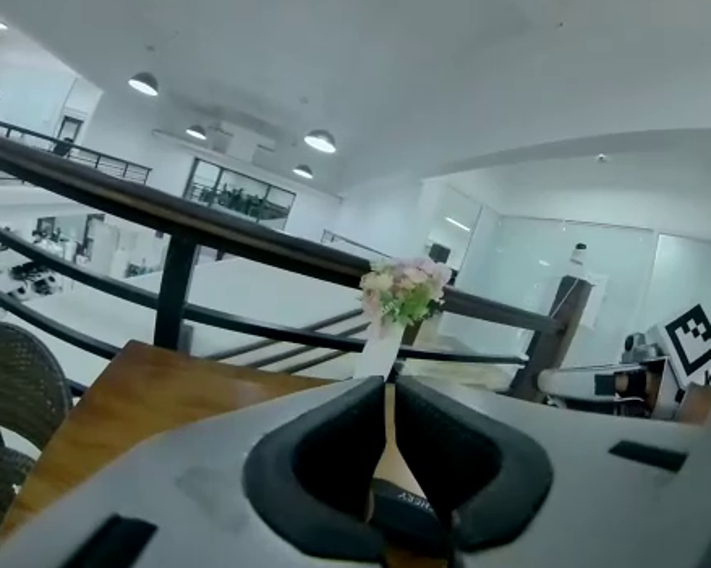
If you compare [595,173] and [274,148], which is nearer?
[595,173]

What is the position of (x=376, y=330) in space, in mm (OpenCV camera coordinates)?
(42, 96, 492)

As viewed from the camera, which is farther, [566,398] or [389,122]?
[389,122]

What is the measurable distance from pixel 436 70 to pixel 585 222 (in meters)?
2.725

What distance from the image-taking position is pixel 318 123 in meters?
4.236

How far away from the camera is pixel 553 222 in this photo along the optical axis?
8.902 ft

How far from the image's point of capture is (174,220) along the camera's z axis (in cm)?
43.8

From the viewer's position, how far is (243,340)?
2.001 meters

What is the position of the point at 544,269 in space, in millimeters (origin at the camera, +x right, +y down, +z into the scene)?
(2573, -150, 2765)

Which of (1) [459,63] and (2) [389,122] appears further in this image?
(2) [389,122]

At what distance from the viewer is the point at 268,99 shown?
376.5cm

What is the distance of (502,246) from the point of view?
3.488 meters

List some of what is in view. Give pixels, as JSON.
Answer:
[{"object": "case", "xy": [404, 507]}]

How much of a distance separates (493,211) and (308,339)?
4086mm

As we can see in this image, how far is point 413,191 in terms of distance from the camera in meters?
3.331

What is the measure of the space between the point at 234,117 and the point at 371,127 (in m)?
3.218

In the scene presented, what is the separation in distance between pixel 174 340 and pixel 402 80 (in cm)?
367.4

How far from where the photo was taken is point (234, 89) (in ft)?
11.866
